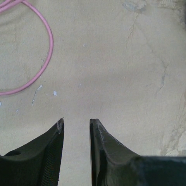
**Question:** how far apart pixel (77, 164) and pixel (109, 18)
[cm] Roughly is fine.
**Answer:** 22 cm

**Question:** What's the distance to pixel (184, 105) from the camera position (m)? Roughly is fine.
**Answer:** 0.31 m

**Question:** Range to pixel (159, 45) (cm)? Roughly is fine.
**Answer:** 29 cm

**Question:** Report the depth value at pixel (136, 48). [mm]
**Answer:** 274 mm

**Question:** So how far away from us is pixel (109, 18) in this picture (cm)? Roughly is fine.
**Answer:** 26 cm

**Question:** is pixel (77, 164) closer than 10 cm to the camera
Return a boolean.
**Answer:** false

